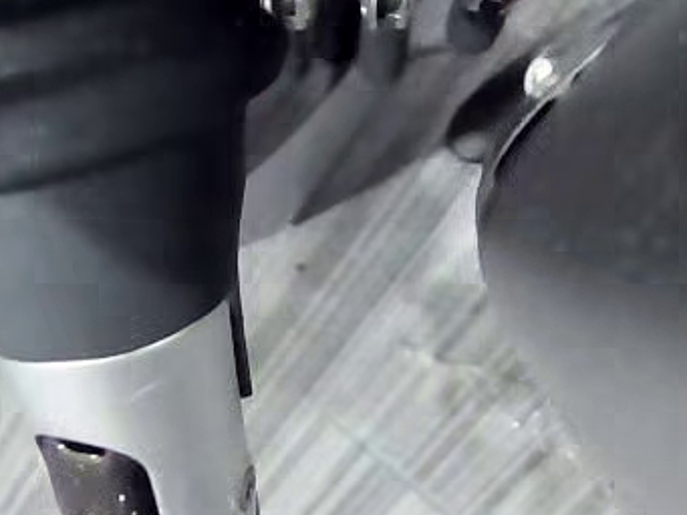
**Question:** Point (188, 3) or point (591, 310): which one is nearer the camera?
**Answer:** point (188, 3)

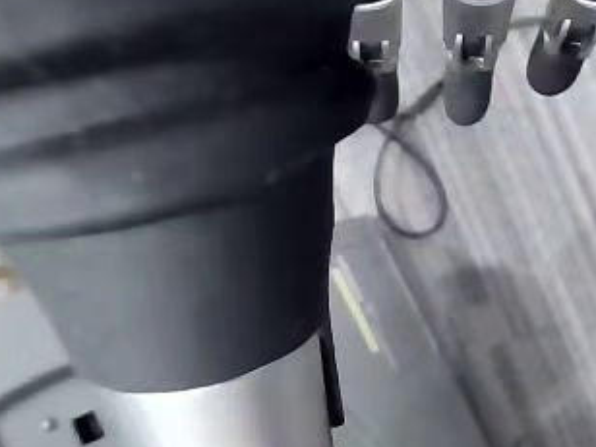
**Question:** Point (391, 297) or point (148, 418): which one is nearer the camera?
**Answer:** point (148, 418)

